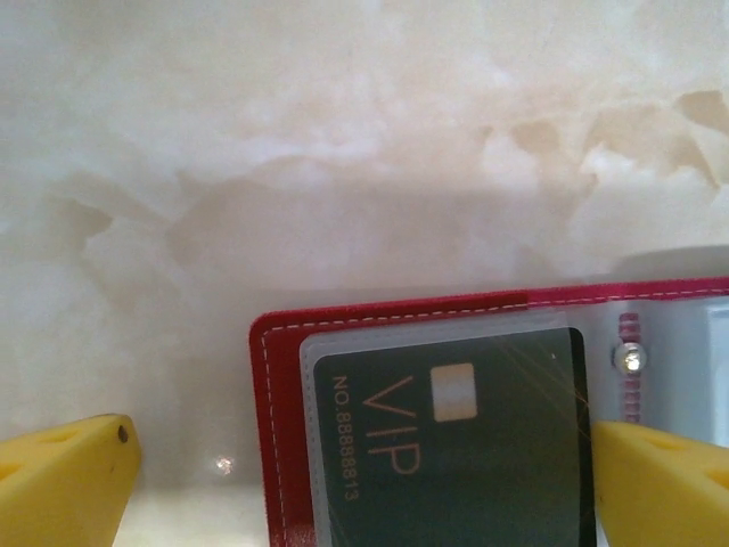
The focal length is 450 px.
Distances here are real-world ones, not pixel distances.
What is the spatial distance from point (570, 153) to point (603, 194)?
0.037ft

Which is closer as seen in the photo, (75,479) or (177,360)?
(75,479)

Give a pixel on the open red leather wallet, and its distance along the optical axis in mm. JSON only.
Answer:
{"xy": [276, 433], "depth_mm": 92}

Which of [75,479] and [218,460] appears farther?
[218,460]

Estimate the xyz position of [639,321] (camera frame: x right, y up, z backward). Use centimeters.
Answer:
(6.0, -0.9, -9.4)

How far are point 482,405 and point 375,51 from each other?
0.243 feet

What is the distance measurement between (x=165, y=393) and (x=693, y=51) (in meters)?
0.13

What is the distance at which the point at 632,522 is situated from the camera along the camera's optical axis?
0.08m

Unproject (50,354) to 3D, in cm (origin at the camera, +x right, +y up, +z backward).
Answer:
(-6.5, -1.7, -9.5)

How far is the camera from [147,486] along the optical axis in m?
0.10

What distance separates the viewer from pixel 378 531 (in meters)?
0.09

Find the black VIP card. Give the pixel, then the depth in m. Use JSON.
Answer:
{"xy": [456, 457], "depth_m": 0.088}

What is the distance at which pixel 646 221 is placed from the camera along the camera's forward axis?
96 millimetres

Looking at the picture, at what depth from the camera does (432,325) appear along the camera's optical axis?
91 mm

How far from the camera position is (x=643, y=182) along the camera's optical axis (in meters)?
0.10

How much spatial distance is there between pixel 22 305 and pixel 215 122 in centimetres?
5.6

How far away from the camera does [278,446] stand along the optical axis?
9.2 cm

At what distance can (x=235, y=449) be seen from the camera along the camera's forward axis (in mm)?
98
